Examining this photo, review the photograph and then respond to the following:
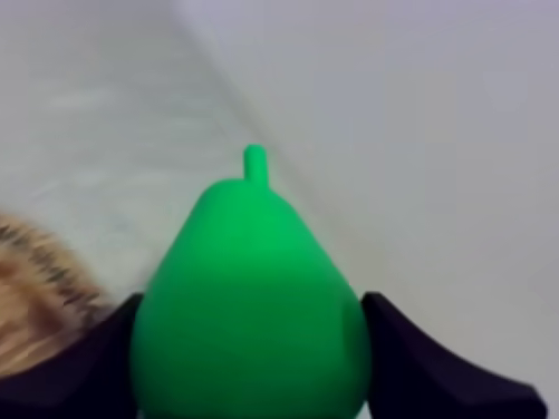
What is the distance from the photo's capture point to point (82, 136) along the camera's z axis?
383 millimetres

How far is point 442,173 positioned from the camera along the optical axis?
0.362 meters

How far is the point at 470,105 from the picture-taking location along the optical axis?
1.049 feet

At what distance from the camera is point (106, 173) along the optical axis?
38.0 centimetres

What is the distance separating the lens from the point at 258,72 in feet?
1.529

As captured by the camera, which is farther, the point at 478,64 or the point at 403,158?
the point at 403,158

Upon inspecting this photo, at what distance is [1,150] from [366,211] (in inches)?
14.32

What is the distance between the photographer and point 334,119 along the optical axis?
0.422 m

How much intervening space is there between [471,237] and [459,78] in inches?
5.61

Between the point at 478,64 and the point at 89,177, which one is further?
the point at 89,177

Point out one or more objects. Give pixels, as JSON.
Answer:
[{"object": "green pear", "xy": [251, 302]}]

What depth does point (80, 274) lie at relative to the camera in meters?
0.324

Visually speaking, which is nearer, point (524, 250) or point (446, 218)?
point (524, 250)

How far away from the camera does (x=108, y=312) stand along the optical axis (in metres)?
0.322

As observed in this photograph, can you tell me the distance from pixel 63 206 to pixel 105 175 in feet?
0.168

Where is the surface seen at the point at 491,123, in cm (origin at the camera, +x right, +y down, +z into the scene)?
(17.0, -6.9, 31.3)

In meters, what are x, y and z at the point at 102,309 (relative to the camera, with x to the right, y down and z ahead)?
(-0.142, 0.080, 0.320)

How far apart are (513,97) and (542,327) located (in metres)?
0.213
